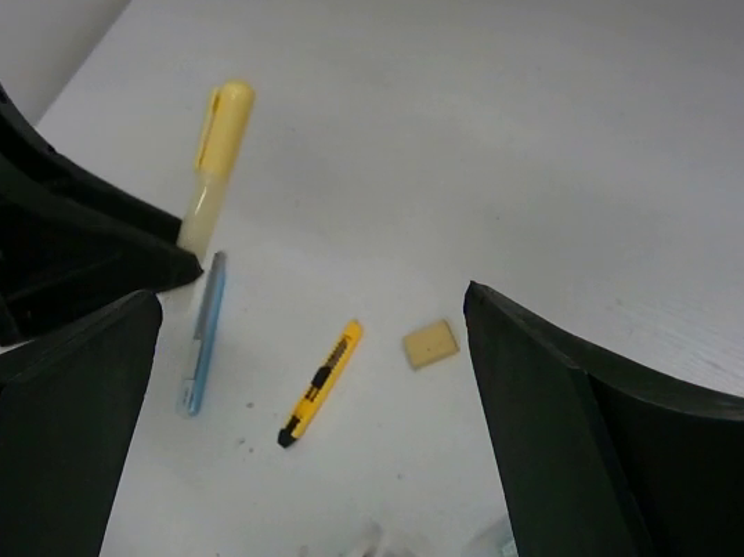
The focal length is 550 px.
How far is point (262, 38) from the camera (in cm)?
59.5
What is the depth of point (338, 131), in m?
0.494
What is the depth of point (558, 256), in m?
0.365
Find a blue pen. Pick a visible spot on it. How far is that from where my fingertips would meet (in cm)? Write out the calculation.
Where the fingertips would meet: pixel (311, 299), depth ≈ 14.9 cm
Blue pen: pixel (206, 325), depth ≈ 46.2 cm
Forward = object depth − fingertip depth = 46.2 − 14.9 = 31.3 cm
Right of the fingertips ≈ -9.9 cm
Down from the fingertips ≈ 6.2 cm
Total distance = √(forward² + right² + down²) = √(31.3² + (-9.9)² + 6.2²) = 33.4 cm
